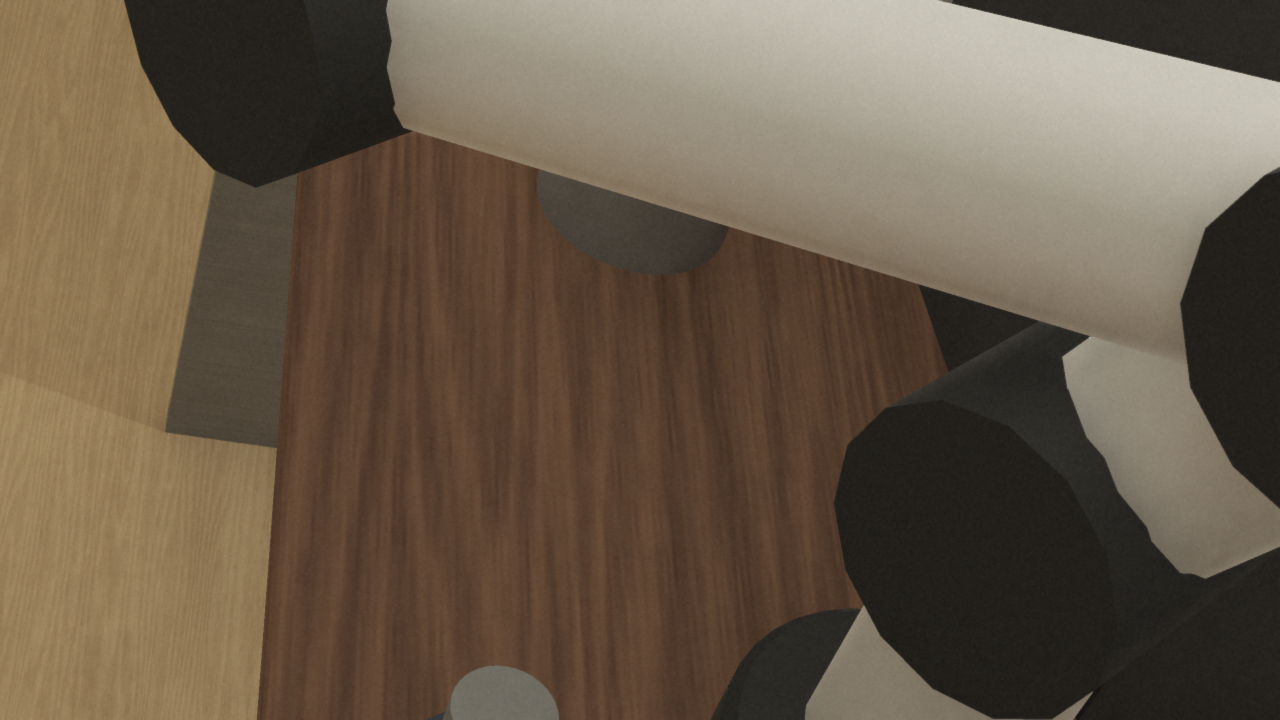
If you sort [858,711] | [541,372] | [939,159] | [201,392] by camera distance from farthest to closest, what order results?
[201,392] → [541,372] → [858,711] → [939,159]

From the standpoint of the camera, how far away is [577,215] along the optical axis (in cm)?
89.9

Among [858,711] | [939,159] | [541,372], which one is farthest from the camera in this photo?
[541,372]

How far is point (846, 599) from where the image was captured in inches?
32.11

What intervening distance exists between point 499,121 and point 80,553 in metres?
1.048

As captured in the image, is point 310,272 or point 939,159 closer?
point 939,159

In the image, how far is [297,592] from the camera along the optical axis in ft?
2.453

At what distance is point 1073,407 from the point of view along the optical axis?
58.7 cm

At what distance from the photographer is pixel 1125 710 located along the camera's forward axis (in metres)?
0.806

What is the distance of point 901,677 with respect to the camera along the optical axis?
0.662 metres

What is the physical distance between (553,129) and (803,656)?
0.747 feet

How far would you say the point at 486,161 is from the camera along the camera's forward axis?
0.929 m

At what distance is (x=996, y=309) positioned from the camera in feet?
2.895

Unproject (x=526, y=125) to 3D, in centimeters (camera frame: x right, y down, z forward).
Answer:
(-3.1, -6.5, 61.2)

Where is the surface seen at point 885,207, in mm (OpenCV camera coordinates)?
(62, -39, 558)

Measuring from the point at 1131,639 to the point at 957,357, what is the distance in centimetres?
33.6

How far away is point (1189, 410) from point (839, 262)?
40.4cm

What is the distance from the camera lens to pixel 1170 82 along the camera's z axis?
1.756 feet

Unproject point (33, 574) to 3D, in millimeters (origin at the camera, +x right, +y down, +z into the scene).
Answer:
(-428, 151, 1556)

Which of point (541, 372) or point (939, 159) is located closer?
point (939, 159)

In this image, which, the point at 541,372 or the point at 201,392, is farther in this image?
the point at 201,392

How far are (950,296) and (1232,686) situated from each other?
206 millimetres

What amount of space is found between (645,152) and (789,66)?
4.9cm
